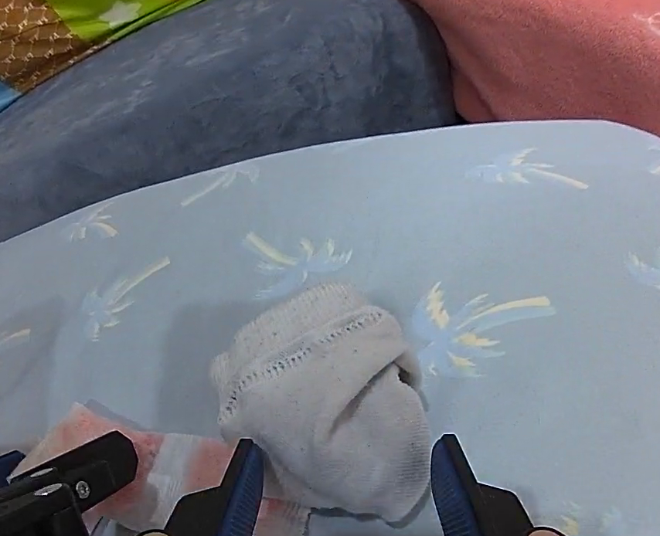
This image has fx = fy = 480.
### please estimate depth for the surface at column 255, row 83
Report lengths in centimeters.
46.4cm.

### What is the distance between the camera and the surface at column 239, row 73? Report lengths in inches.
18.1in.

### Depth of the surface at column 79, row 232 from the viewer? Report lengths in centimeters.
27.7cm.

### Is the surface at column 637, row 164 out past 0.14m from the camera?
Yep.

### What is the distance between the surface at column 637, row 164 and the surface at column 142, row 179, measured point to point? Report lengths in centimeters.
41.3cm.

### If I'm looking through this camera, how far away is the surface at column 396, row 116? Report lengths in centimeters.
55.6cm.

